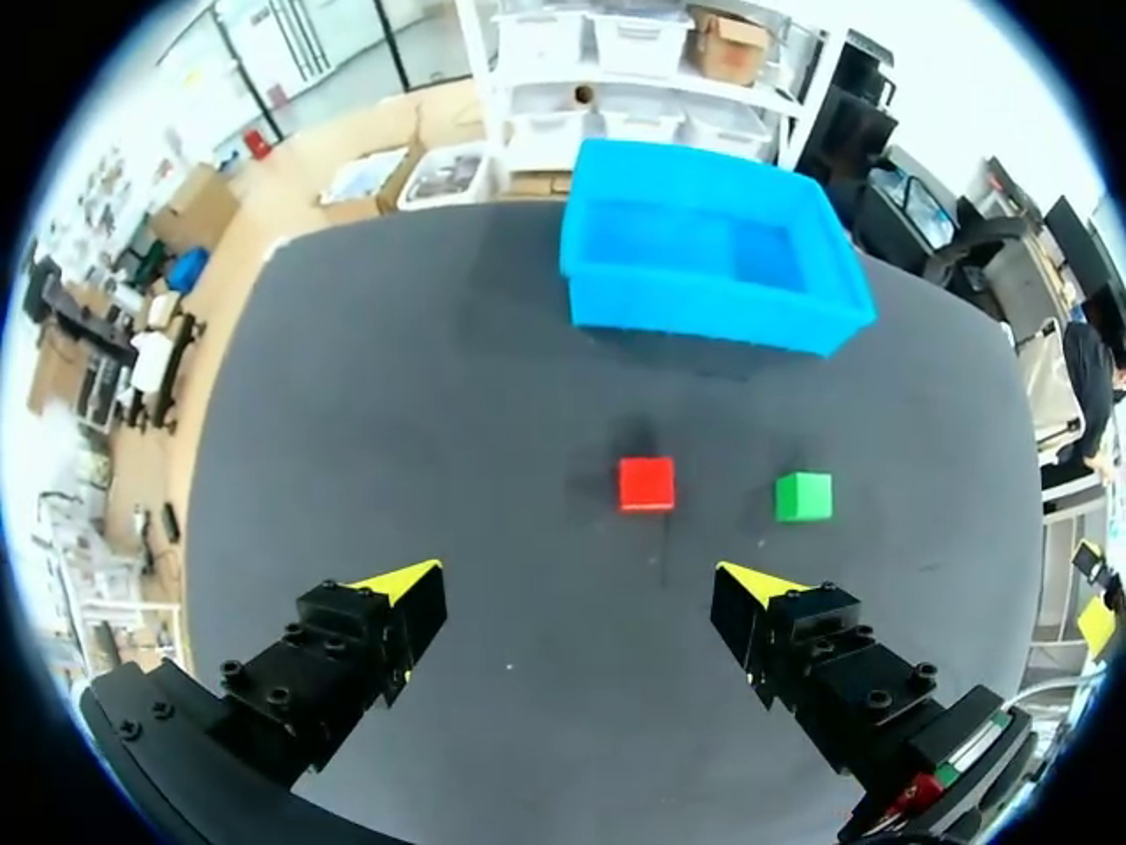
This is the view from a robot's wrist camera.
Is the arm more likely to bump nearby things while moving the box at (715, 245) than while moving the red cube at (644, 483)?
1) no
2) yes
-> 2) yes
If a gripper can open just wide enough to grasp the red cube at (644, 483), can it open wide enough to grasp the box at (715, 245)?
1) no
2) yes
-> 1) no
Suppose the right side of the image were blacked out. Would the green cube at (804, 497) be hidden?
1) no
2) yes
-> 2) yes
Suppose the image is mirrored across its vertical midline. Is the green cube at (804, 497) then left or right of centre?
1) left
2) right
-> 1) left
